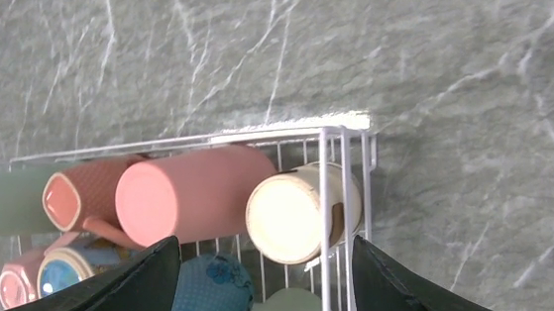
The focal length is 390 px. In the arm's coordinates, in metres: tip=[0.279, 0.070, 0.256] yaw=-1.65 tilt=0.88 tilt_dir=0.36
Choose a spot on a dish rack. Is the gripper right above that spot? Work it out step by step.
Dish rack: pixel (344, 190)
Spot straight below the gripper: (394, 194)
Gap right in the image ≈ -0.013 m
Gap up in the image ≈ 0.011 m
Image right, in the arm's axes = (cos(yaw), sin(yaw)) = (cos(-1.65), sin(-1.65)) = (-0.079, -0.997)
Image up, in the arm's axes = (-sin(yaw), cos(yaw)) = (0.997, -0.079)
Move = gap right × image right + gap up × image up = -0.013 × (-0.079, -0.997) + 0.011 × (0.997, -0.079) = (0.012, 0.012) m
Target = tip + move = (0.279, 0.070) + (0.012, 0.012) = (0.291, 0.082) m
Distance to move = √(0.012² + 0.012²) = 0.017 m
Lined up (within 0.02 m)? 0.017 < 0.02, so yes
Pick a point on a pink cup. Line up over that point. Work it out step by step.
Pink cup: pixel (196, 195)
Spot straight below the gripper: (394, 194)
Gap right in the image ≈ -0.104 m
Gap up in the image ≈ 0.008 m
Image right, in the arm's axes = (cos(yaw), sin(yaw)) = (cos(-1.65), sin(-1.65)) = (-0.079, -0.997)
Image up, in the arm's axes = (-sin(yaw), cos(yaw)) = (0.997, -0.079)
Move = gap right × image right + gap up × image up = -0.104 × (-0.079, -0.997) + 0.008 × (0.997, -0.079) = (0.016, 0.103) m
Target = tip + move = (0.279, 0.070) + (0.016, 0.103) = (0.295, 0.173) m
Distance to move = √(0.016² + 0.103²) = 0.104 m
Already lined up (within 0.02 m)? 0.104 ≥ 0.02, so no
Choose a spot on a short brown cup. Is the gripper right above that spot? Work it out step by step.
Short brown cup: pixel (299, 210)
Spot straight below the gripper: (394, 194)
Gap right in the image ≈ -0.037 m
Gap up in the image ≈ -0.002 m
Image right, in the arm's axes = (cos(yaw), sin(yaw)) = (cos(-1.65), sin(-1.65)) = (-0.079, -0.997)
Image up, in the arm's axes = (-sin(yaw), cos(yaw)) = (0.997, -0.079)
Move = gap right × image right + gap up × image up = -0.037 × (-0.079, -0.997) + (-0.002) × (0.997, -0.079) = (0.001, 0.037) m
Target = tip + move = (0.279, 0.070) + (0.001, 0.037) = (0.280, 0.107) m
Distance to move = √(0.001² + 0.037²) = 0.037 m
Lined up (within 0.02 m)? 0.037 ≥ 0.02, so no
